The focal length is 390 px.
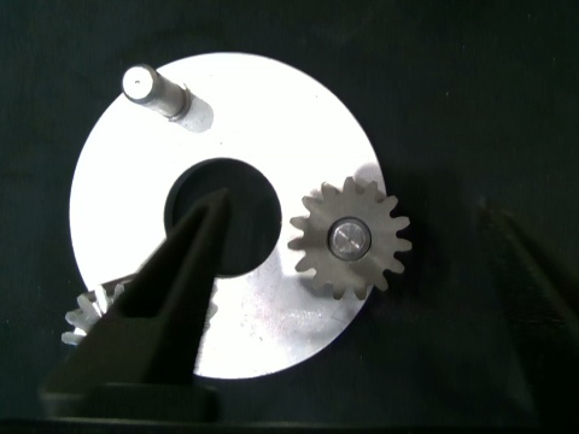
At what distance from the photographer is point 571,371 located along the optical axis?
0.07 meters

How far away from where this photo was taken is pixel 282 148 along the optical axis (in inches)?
6.33

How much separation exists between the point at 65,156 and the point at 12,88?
3.9 cm

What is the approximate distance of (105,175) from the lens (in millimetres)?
172

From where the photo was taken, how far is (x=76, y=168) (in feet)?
0.57

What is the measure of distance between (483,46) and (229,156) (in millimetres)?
114

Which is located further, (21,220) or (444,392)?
(21,220)

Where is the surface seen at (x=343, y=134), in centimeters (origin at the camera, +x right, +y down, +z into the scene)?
(2.2, -3.3, 15.6)

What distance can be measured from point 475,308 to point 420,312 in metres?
0.02

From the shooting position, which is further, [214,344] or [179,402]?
[214,344]

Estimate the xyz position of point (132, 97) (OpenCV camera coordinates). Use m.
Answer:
(-0.055, -0.042, 0.141)

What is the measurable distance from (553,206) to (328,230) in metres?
0.10

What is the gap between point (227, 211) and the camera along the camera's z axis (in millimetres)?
121

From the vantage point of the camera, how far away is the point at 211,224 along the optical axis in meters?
0.11

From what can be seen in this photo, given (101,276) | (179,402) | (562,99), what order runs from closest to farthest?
(179,402) < (562,99) < (101,276)

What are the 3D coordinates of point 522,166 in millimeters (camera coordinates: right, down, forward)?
(96, -21, 154)

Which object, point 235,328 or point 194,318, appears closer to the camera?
point 194,318

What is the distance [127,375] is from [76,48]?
0.534 ft

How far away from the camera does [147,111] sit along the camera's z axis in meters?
0.17

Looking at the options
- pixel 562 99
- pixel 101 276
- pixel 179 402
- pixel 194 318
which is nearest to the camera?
pixel 179 402

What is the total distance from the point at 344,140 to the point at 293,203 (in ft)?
0.11

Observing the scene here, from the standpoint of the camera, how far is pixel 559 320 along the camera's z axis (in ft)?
0.25

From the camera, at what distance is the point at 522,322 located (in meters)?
0.09
